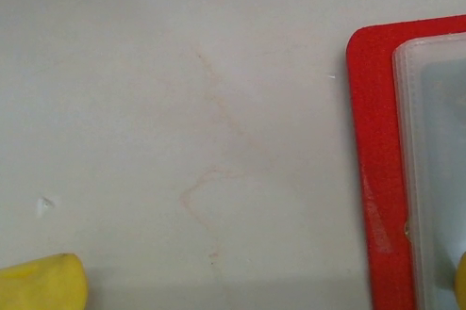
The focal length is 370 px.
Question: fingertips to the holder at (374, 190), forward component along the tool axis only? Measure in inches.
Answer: 0.5in in the pointing direction.

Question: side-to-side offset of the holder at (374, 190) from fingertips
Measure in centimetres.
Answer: Maybe 2.8cm to the right.

